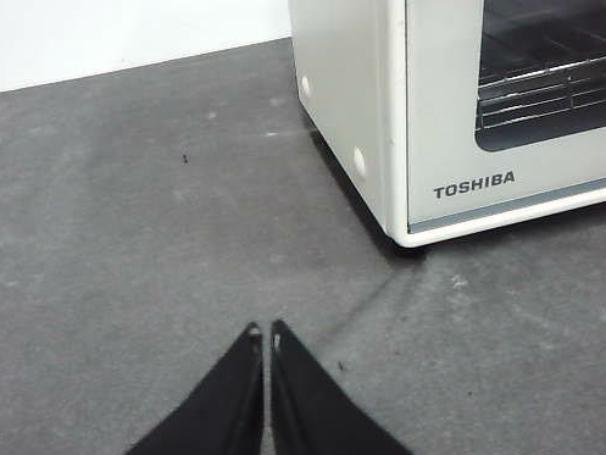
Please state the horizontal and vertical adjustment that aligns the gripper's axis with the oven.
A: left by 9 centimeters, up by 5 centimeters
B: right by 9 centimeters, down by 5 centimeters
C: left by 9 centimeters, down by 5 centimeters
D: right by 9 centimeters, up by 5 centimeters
D
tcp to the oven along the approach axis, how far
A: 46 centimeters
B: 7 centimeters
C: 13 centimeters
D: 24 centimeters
C
